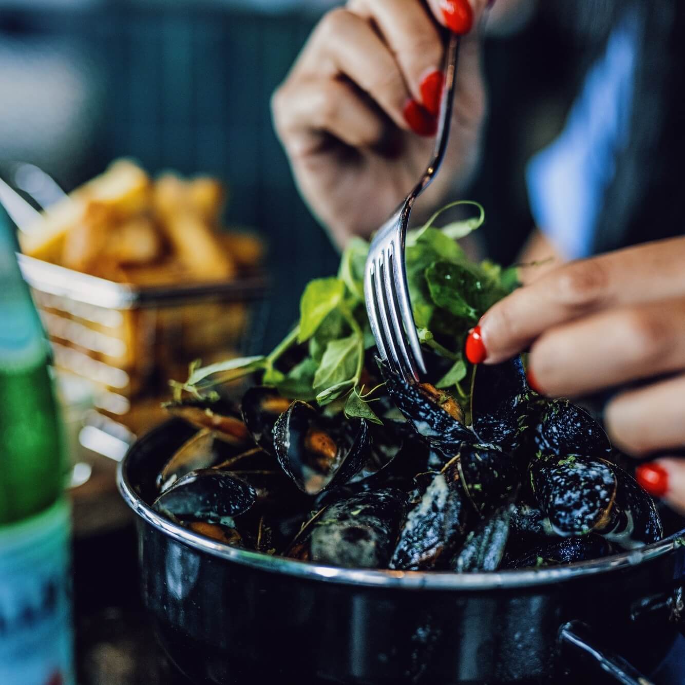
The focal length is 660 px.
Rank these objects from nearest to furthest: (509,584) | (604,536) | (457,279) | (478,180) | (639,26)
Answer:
(509,584) < (604,536) < (457,279) < (639,26) < (478,180)

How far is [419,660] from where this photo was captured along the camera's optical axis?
0.33m

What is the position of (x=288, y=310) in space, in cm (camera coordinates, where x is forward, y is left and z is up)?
(266, 22, 13)

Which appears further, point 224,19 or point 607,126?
point 224,19

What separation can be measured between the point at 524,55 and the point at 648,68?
5.41 feet

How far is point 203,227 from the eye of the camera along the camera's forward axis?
1.29 meters

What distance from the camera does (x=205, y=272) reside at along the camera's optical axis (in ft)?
3.87

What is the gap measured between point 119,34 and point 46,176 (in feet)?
2.99

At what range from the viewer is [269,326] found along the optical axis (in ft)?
8.45

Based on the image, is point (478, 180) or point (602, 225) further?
point (478, 180)

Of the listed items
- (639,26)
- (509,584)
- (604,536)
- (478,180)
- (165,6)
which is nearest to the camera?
(509,584)

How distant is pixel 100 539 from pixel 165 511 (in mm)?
371

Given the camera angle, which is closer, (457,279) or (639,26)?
(457,279)

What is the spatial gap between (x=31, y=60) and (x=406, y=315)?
2.21 meters

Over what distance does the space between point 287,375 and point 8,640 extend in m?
0.26

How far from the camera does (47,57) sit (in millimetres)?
2162

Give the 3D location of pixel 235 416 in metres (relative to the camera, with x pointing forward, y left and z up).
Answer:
(0.50, 0.08, -0.06)

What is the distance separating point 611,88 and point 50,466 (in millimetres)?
1374

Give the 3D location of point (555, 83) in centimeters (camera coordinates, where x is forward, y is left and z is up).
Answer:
(281, -91, 110)

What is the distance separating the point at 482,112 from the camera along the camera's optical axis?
0.94 meters

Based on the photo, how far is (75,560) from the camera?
0.67m

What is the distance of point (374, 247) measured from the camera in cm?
50

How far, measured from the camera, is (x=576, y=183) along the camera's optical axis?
153cm
